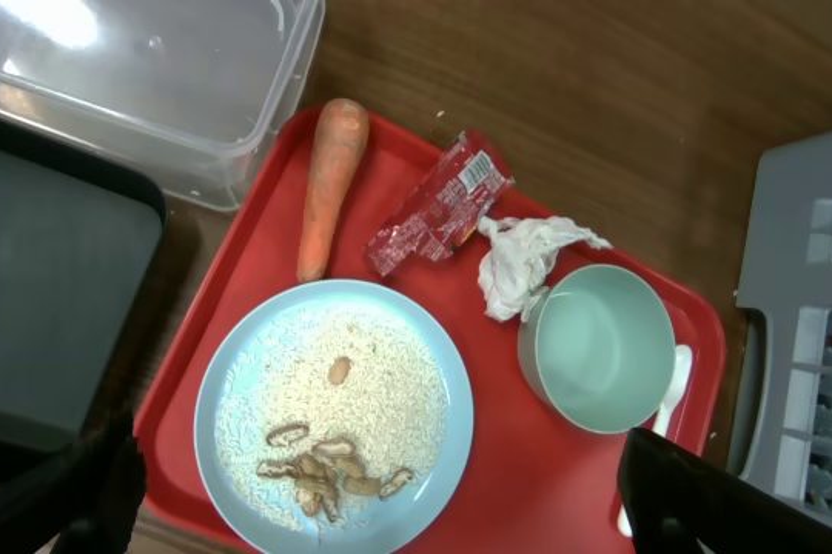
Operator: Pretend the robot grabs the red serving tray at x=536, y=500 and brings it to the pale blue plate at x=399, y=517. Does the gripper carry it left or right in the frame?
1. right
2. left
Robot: 2
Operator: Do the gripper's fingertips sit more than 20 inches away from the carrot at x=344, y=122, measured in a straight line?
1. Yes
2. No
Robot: 2
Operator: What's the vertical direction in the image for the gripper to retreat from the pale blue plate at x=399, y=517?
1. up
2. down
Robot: 1
